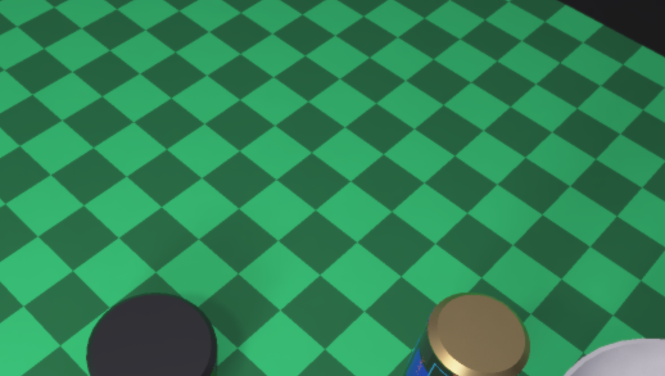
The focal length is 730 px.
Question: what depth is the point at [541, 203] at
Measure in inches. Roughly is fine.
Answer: 25 inches

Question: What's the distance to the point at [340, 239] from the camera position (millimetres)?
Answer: 575 millimetres

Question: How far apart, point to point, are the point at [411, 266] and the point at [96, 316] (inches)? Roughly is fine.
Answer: 9 inches

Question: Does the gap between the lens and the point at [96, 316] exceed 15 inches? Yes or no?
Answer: yes

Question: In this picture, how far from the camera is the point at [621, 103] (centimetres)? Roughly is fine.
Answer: 71 centimetres

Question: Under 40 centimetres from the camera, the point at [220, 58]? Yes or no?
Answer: no

